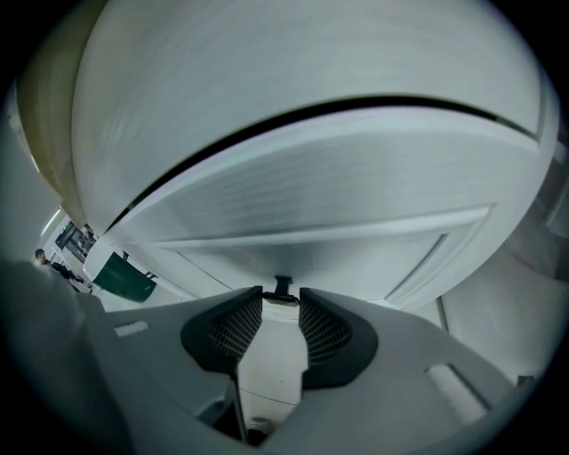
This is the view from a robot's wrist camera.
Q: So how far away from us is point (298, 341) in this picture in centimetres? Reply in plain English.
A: Estimated at 46.1 cm.
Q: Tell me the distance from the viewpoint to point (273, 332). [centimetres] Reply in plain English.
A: Close to 50.4 cm.
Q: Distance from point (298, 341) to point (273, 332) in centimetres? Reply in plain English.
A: Around 11.6 cm.
